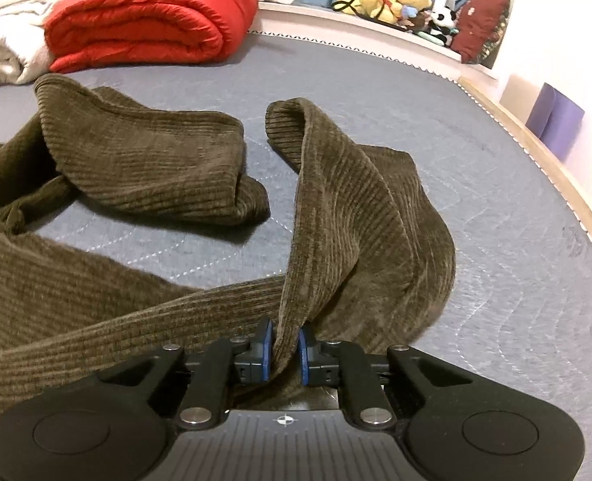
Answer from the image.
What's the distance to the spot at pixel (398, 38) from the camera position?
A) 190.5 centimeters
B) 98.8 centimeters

B

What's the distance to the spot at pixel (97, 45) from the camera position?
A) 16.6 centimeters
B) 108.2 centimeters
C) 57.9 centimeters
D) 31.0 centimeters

C

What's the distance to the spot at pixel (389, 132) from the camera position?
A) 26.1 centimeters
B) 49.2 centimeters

B

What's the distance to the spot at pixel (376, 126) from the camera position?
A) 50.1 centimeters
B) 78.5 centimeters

A

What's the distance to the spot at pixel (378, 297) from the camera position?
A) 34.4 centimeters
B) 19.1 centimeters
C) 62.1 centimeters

B

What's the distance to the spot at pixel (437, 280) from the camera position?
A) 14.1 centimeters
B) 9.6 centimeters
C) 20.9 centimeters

C

